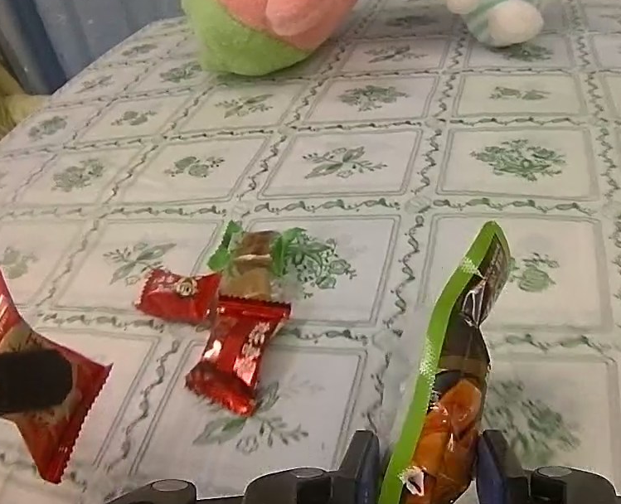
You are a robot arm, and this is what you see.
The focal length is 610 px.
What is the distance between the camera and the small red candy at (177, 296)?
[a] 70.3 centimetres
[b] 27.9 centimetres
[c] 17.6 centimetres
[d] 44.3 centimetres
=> b
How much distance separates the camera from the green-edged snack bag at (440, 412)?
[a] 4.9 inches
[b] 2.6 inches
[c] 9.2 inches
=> a
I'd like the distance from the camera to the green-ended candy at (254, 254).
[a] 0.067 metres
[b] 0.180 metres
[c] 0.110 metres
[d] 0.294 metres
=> d
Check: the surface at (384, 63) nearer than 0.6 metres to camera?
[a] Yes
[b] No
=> a
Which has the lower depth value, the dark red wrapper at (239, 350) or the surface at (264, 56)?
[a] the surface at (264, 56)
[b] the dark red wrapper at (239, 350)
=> b
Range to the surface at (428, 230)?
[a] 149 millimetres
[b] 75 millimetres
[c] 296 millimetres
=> c
